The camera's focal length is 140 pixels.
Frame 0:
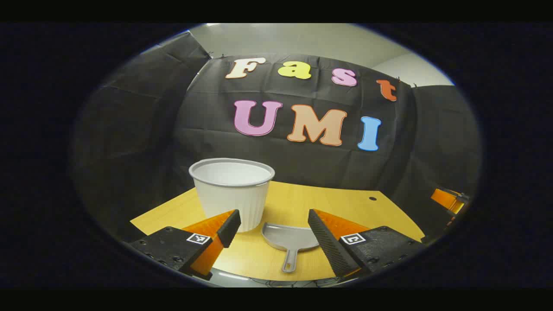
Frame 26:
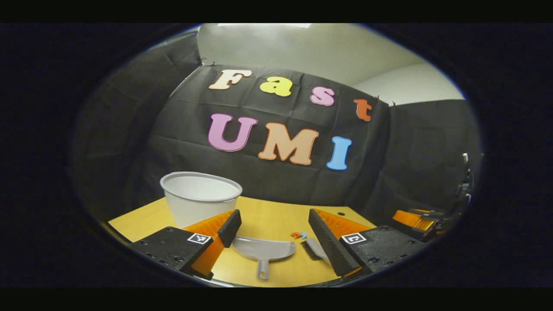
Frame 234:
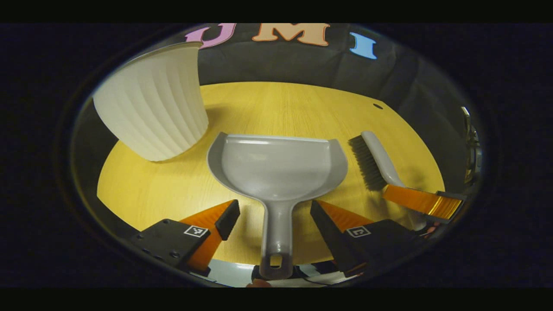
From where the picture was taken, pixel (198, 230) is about 6.7 centimetres away.
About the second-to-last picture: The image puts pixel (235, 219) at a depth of 11.8 centimetres.
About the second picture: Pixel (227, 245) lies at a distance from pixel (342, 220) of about 9.6 centimetres.
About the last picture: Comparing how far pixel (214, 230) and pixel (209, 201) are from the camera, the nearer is pixel (214, 230).
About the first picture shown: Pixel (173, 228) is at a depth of 6.1 centimetres.
